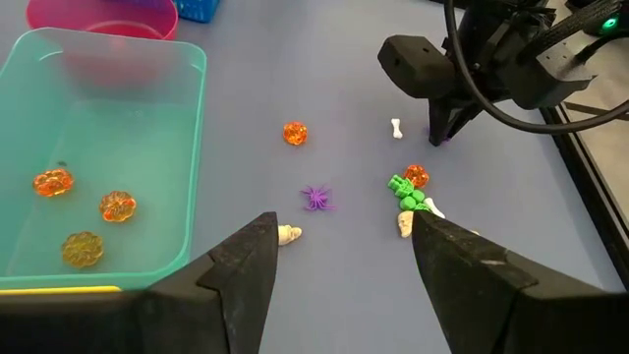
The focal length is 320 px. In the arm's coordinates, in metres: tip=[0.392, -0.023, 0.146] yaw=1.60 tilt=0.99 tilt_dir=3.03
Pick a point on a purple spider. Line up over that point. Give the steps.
Purple spider: pixel (317, 197)
Going straight down, the gripper lands at: (284, 319)
Offset right in the image ≈ 0.023 m
Offset up in the image ≈ 0.100 m
Image right, in the arm's axes = (cos(yaw), sin(yaw)) = (cos(1.60), sin(1.60)) = (-0.029, 1.000)
Image up, in the arm's axes = (-sin(yaw), cos(yaw)) = (-1.000, -0.029)
Move = offset right × image right + offset up × image up = 0.023 × (-0.029, 1.000) + 0.100 × (-1.000, -0.029) = (-0.101, 0.020) m
New position = tip + move = (0.392, -0.023) + (-0.101, 0.020) = (0.291, -0.003) m
Length of the move = √((-0.101)² + 0.020²) = 0.103 m
Lined up to begin with (within 0.02 m)? 0.103 ≥ 0.02, so no
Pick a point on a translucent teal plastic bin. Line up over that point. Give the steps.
Translucent teal plastic bin: pixel (101, 91)
Going straight down, the gripper lands at: (284, 319)
Offset right in the image ≈ -0.178 m
Offset up in the image ≈ 0.176 m
Image right, in the arm's axes = (cos(yaw), sin(yaw)) = (cos(1.60), sin(1.60)) = (-0.029, 1.000)
Image up, in the arm's axes = (-sin(yaw), cos(yaw)) = (-1.000, -0.029)
Move = offset right × image right + offset up × image up = -0.178 × (-0.029, 1.000) + 0.176 × (-1.000, -0.029) = (-0.171, -0.183) m
New position = tip + move = (0.392, -0.023) + (-0.171, -0.183) = (0.221, -0.206) m
Length of the move = √((-0.171)² + (-0.183)²) = 0.250 m
Lined up to begin with (within 0.02 m)? 0.250 ≥ 0.02, so no
